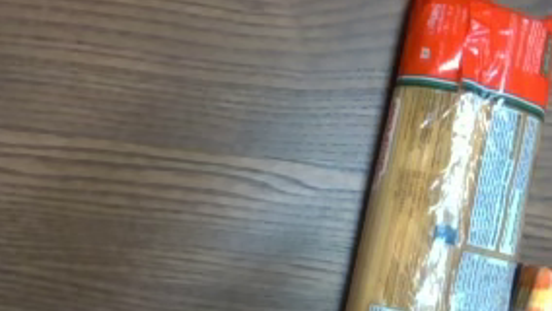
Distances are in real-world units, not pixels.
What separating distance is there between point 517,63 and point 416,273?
0.12 metres

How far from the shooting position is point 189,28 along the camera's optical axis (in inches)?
14.03

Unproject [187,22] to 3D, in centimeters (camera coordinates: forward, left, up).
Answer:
(35.7, 4.8, 7.3)

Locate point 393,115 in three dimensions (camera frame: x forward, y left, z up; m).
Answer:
(0.336, -0.064, 0.021)

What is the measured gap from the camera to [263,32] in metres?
0.36

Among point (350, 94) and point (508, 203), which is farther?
point (350, 94)

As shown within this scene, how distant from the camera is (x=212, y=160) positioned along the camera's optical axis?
13.76 inches

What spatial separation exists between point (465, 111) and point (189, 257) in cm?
16.5

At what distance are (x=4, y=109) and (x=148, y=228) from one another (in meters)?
0.10

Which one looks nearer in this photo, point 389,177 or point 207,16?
point 389,177

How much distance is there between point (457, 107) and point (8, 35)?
242mm

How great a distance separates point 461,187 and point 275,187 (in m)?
0.10

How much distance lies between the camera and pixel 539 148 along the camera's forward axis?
356mm

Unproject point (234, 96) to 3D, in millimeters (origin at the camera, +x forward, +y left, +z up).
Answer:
(353, 22, 33)

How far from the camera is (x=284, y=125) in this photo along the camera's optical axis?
35.2cm

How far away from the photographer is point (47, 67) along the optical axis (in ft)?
1.16

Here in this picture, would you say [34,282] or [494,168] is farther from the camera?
[34,282]

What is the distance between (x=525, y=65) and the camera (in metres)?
0.32

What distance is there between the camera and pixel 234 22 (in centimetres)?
35.8

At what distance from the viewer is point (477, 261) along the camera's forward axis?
312mm

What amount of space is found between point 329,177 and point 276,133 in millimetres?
38
